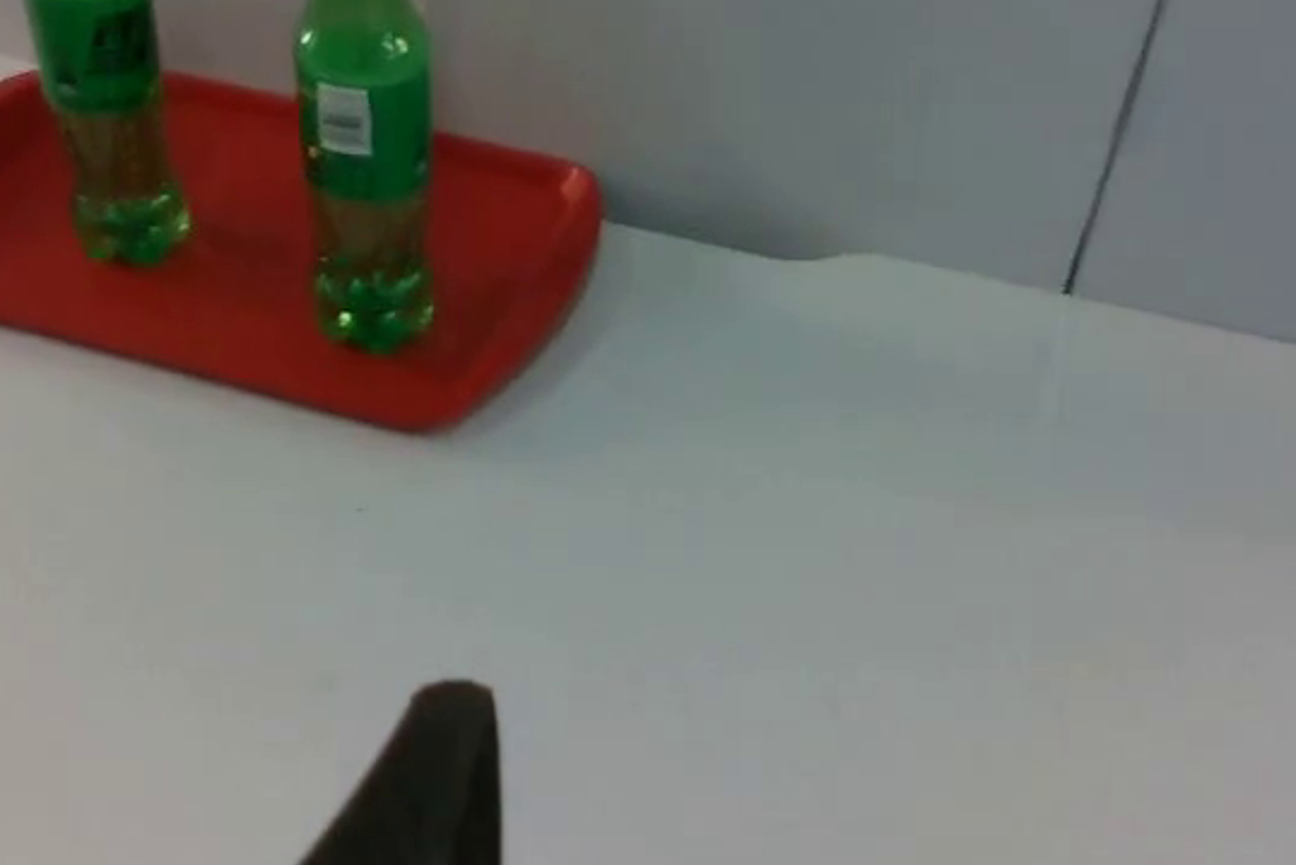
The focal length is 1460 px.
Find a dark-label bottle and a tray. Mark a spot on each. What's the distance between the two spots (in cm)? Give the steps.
Dark-label bottle: at (92, 46), depth ~ 71.1 cm
Tray: at (232, 312), depth ~ 76.7 cm
Gap in the image plane ~ 13.6 cm
Depth gap = 76.7 - 71.1 = 5.6 cm
Straight-line distance = sqrt(gap in the image plane**2 + depth gap**2) = sqrt(13.6**2 + 5.6**2) = 14.7 cm
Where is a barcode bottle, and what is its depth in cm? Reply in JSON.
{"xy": [364, 119], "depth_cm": 67.0}
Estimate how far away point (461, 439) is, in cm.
70.6
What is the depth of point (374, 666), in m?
0.60
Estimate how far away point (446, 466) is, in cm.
69.2
